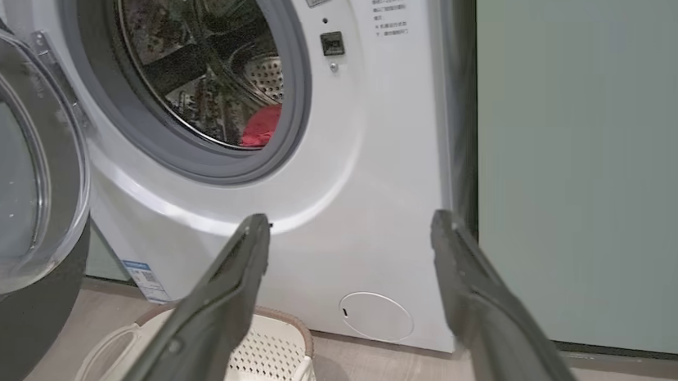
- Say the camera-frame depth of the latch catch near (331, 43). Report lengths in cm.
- 38.4 centimeters
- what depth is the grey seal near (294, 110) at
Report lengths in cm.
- 44.7 centimeters
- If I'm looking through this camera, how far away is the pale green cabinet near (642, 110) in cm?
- 32.5 centimeters
